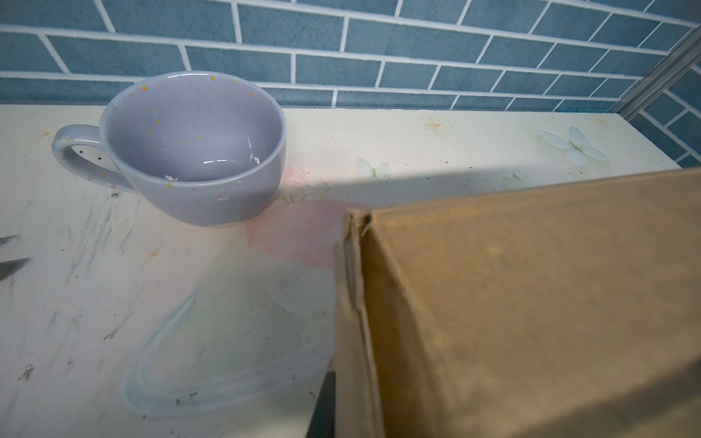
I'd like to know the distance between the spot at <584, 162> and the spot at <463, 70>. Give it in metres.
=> Looks like 0.234 meters.
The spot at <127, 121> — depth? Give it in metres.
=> Depth: 0.178 meters.
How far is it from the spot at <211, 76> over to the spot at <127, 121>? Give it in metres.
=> I get 0.071 meters.
